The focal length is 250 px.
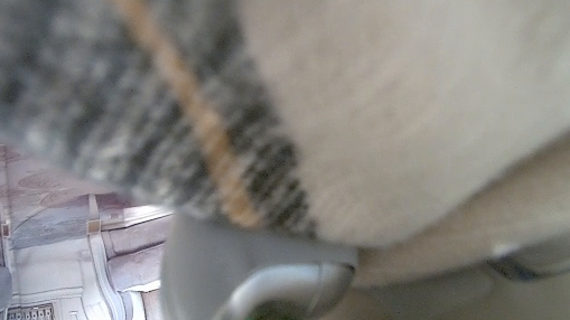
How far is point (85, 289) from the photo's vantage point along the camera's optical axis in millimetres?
477

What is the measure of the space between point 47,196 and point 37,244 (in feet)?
0.29

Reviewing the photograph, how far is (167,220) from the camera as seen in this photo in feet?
1.68

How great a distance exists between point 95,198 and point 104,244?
85 millimetres

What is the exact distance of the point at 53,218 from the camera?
484 mm

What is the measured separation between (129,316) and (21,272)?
0.21 metres

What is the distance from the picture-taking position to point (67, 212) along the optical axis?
0.48m

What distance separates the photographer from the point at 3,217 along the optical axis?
1.606ft

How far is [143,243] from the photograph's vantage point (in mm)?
494

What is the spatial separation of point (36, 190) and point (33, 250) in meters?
0.11

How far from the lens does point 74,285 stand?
47.6 cm

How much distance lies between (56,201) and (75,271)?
5.16 inches

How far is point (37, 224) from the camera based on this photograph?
48.4 centimetres

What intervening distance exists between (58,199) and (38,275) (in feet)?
0.46

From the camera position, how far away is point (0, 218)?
48.9 cm

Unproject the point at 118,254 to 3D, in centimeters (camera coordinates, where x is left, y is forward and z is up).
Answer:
(32.9, 48.3, -17.2)

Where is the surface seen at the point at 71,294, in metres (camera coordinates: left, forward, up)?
(0.419, 0.475, -0.244)

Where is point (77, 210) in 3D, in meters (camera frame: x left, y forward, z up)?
(0.408, 0.486, -0.093)
